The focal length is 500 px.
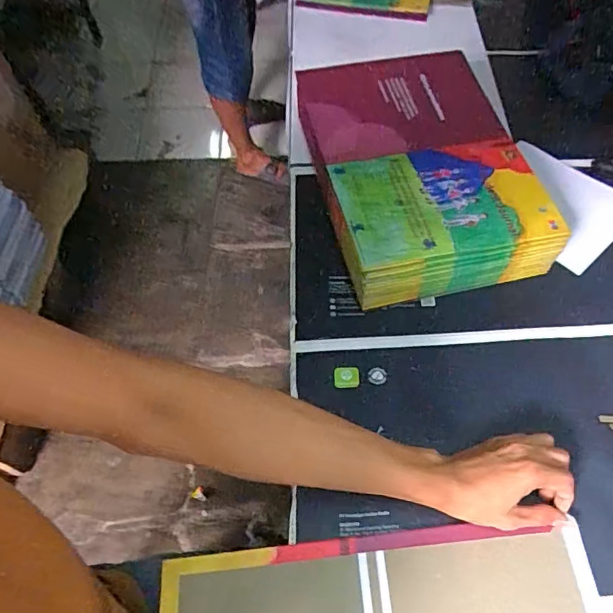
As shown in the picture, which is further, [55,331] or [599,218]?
[599,218]

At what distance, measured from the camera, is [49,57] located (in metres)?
2.448

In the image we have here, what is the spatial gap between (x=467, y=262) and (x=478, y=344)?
0.093 m

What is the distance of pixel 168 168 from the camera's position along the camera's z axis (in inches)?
84.50

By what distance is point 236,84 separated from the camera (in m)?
1.648

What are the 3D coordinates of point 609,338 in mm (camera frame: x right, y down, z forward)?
(360, 36, 545)

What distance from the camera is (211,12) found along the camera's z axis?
148.8cm

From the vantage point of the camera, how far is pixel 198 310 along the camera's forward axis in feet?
5.721

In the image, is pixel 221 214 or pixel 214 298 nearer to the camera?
pixel 214 298

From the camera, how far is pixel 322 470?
397 millimetres

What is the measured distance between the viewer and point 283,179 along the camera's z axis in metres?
2.041

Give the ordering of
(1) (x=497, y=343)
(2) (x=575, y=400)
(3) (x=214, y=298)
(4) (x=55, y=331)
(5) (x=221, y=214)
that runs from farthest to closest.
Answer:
(5) (x=221, y=214)
(3) (x=214, y=298)
(1) (x=497, y=343)
(2) (x=575, y=400)
(4) (x=55, y=331)

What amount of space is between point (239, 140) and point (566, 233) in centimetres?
167.8

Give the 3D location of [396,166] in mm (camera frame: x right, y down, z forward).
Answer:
(112, -164, 615)

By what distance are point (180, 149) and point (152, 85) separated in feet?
1.006

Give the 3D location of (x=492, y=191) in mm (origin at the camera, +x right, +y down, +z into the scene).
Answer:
(222, -134, 586)

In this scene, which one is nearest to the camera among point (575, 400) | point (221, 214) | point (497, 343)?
point (575, 400)

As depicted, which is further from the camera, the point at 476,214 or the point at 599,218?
the point at 599,218

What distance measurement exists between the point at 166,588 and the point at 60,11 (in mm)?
2713

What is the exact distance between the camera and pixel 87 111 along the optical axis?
2.351 meters

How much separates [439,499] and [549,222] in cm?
34.6

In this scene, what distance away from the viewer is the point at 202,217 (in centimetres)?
197.0

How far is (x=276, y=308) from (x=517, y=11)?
1063 millimetres
